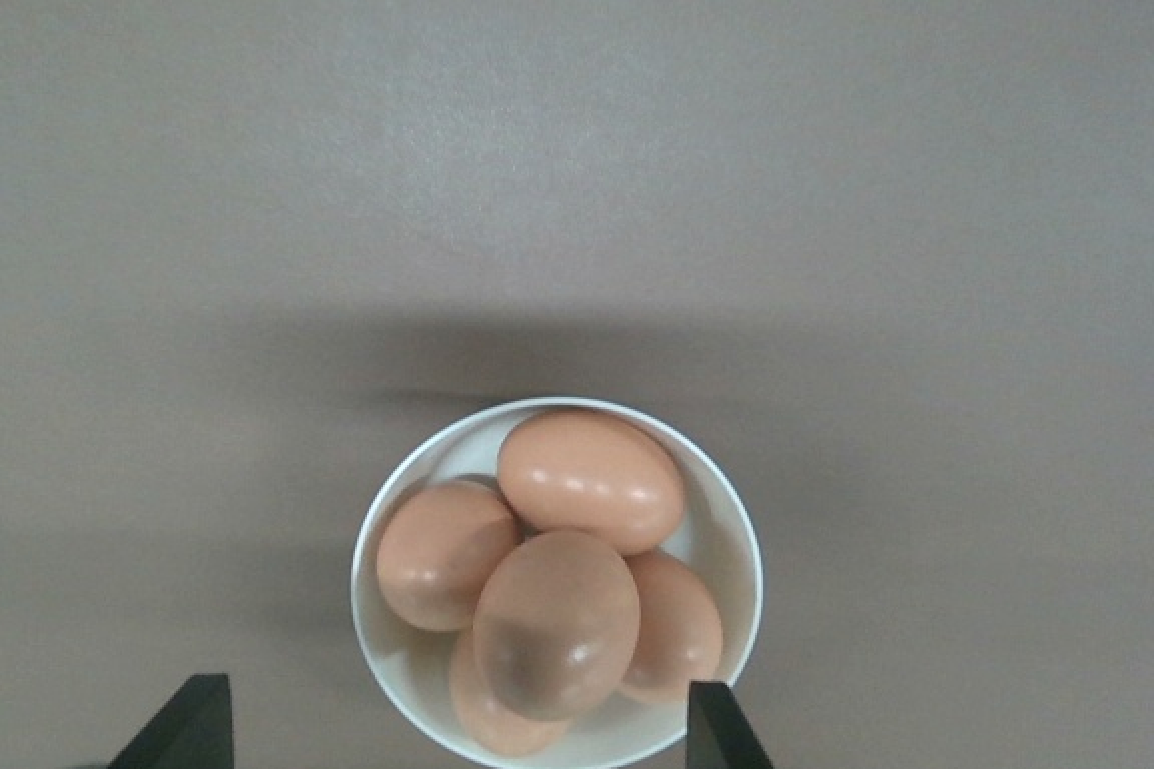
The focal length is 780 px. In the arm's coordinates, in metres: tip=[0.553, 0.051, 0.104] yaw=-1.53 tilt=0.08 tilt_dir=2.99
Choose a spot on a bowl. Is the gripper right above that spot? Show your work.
Bowl: at (722, 533)
Spot straight below the gripper: (476, 625)
Error right in the image ≈ 0.073 m
Error up in the image ≈ 0.009 m
Image right, in the arm's axes = (cos(yaw), sin(yaw)) = (cos(-1.53), sin(-1.53)) = (0.041, -0.999)
Image up, in the arm's axes = (-sin(yaw), cos(yaw)) = (0.999, 0.041)
Move = error right × image right + error up × image up = 0.073 × (0.041, -0.999) + 0.009 × (0.999, 0.041) = (0.012, -0.073) m
New position = tip + move = (0.553, 0.051) + (0.012, -0.073) = (0.565, -0.022) m
Length of the move = √(0.012² + (-0.073)²) = 0.074 m
Lined up (within 0.02 m)? 0.074 ≥ 0.02, so no
